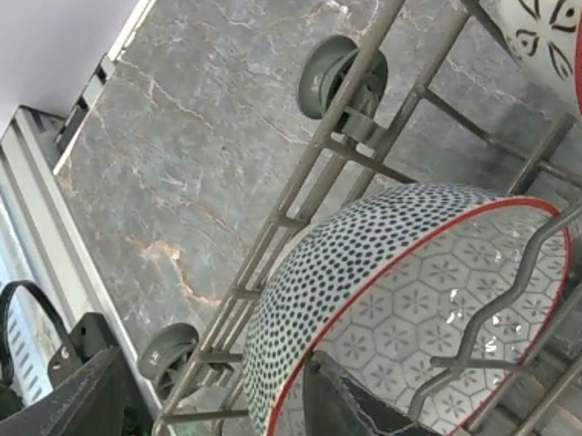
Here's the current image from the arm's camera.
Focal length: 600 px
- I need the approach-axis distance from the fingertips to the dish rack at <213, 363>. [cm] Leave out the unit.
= 4.2
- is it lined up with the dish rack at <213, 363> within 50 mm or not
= no
